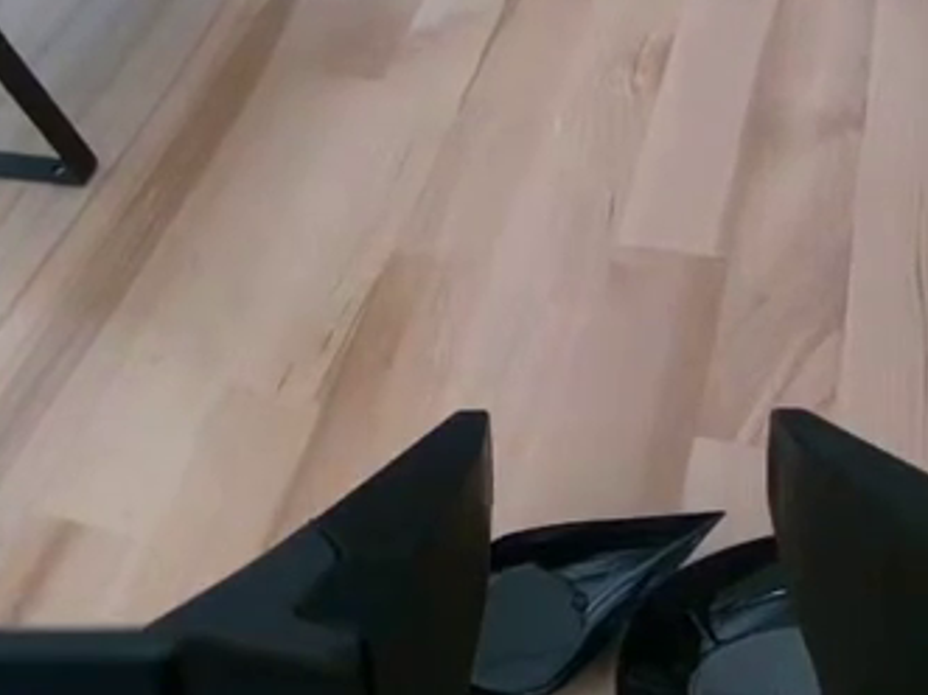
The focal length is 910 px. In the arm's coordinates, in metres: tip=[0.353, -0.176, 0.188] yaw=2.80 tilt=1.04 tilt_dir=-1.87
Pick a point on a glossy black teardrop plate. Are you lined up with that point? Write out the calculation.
Glossy black teardrop plate: at (576, 570)
Spot straight below the gripper: below the image
Gap right in the image ≈ -0.017 m
Gap up in the image ≈ 0.062 m
Image right, in the arm's axes = (cos(yaw), sin(yaw)) = (cos(2.80), sin(2.80)) = (-0.942, 0.335)
Image up, in the arm's axes = (-sin(yaw), cos(yaw)) = (-0.335, -0.942)
Move = gap right · image right + gap up · image up = -0.017 · (-0.942, 0.335) + 0.062 · (-0.335, -0.942) = (-0.005, -0.064) m
Target = tip + move = (0.353, -0.176) + (-0.005, -0.064) = (0.348, -0.240) m
Length of the move = √((-0.005)² + (-0.064)²) = 0.064 m
Lined up (within 0.02 m)? 0.064 ≥ 0.02, so no
